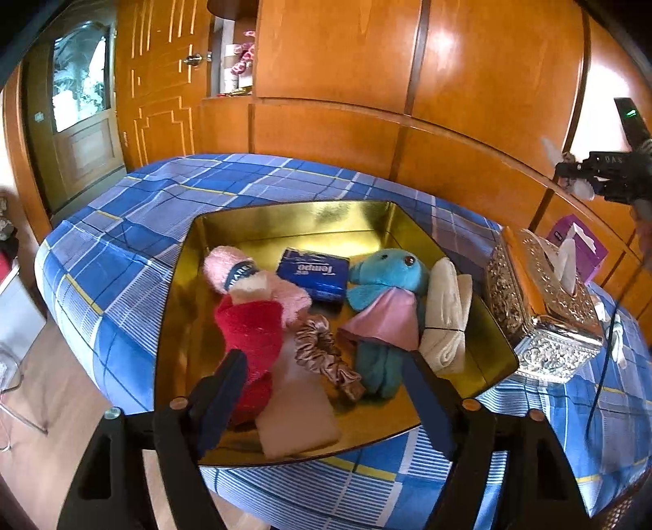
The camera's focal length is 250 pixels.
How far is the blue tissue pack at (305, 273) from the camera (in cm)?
25.0
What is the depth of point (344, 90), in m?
0.43
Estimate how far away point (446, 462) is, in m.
0.15
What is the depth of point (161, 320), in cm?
16.5
